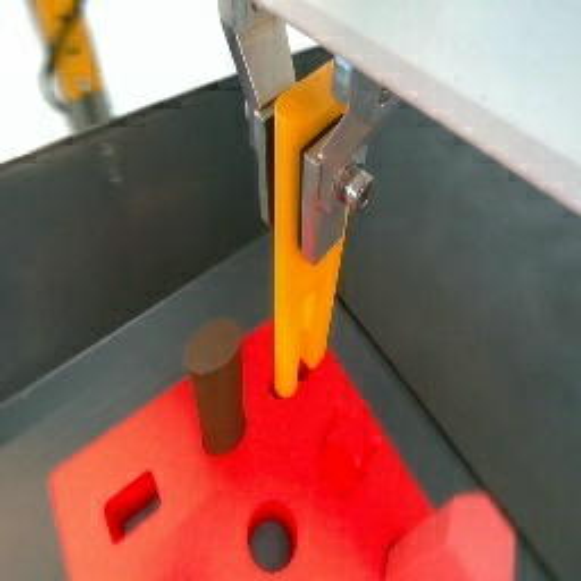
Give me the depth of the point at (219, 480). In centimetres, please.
26.2 centimetres
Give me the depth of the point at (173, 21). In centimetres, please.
35.6 centimetres
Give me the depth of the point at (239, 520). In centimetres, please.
25.0 centimetres
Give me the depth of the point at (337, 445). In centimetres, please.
23.1 centimetres
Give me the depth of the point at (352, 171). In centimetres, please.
11.9 centimetres
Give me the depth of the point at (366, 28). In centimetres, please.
7.6 centimetres
